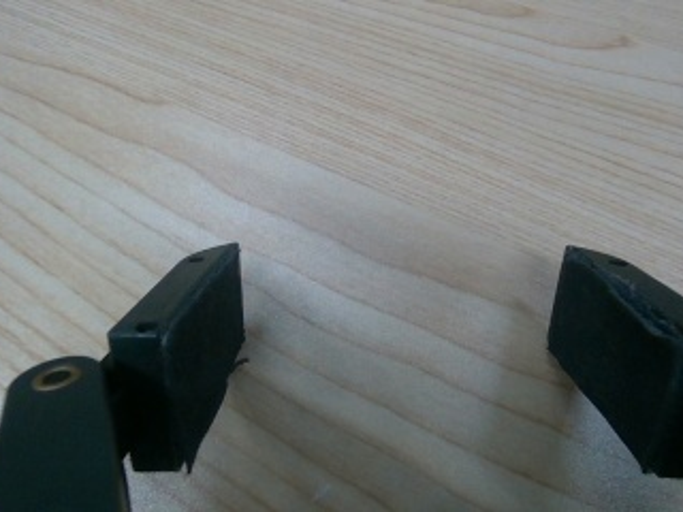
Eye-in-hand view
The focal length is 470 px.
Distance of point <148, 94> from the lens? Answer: Maybe 14.3 cm.
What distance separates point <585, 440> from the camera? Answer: Its depth is about 9.3 cm.
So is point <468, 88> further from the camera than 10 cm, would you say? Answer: yes
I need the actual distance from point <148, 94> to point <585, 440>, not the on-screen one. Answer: Around 14.9 cm, point to point.
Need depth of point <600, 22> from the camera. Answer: Depth: 15.6 cm.
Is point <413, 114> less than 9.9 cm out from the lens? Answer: no
